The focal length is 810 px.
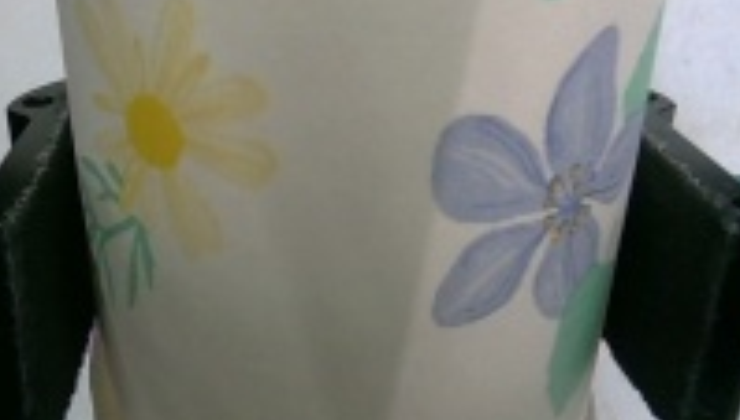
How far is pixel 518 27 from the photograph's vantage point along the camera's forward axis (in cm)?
6.7

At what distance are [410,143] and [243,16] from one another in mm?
17

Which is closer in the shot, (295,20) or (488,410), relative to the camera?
(295,20)

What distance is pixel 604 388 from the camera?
181 mm

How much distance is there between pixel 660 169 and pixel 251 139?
0.155 feet

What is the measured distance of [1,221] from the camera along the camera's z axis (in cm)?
7.3

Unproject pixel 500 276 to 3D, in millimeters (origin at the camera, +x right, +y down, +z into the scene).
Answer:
(12, 6, 77)

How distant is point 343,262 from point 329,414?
1.7 centimetres

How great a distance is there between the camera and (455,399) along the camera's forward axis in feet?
0.27

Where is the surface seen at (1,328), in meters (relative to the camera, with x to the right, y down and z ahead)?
(-0.036, 0.012, 0.076)

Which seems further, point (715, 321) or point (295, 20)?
point (715, 321)

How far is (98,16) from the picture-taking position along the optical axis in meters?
0.07

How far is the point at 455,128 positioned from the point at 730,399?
4.5 centimetres

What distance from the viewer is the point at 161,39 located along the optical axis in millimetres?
66

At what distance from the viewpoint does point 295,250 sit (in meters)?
0.07

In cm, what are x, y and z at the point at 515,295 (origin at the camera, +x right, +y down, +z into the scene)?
(1.3, 0.8, 7.9)

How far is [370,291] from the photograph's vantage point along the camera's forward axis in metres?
0.07

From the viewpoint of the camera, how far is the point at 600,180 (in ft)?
0.26

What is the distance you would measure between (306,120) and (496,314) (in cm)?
2.7

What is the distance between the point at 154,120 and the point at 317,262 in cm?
1.9
